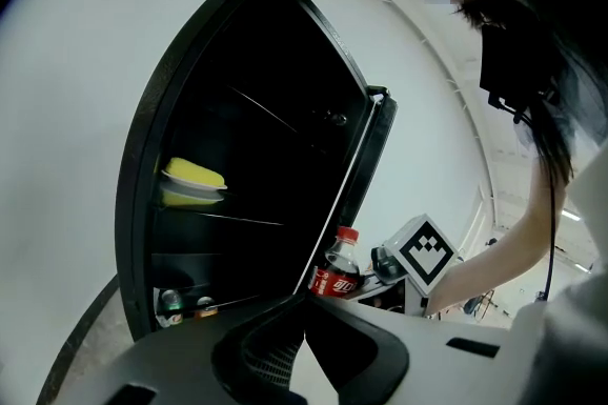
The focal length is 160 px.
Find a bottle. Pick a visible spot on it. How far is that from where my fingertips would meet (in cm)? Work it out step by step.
Where the fingertips would meet: at (314, 288), depth ~ 11.0 cm
Bottle: at (337, 277), depth ~ 17.8 cm
Forward = object depth - fingertip depth = 17.8 - 11.0 = 6.8 cm
Right of the fingertips ~ 3.1 cm
Down from the fingertips ~ 1.9 cm
Distance = sqrt(forward**2 + right**2 + down**2) = sqrt(6.8**2 + 3.1**2 + 1.9**2) = 7.7 cm
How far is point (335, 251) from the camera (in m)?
0.198
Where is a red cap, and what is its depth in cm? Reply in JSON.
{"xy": [346, 234], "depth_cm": 20.6}
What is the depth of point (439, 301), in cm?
14.7
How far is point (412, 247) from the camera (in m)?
0.147
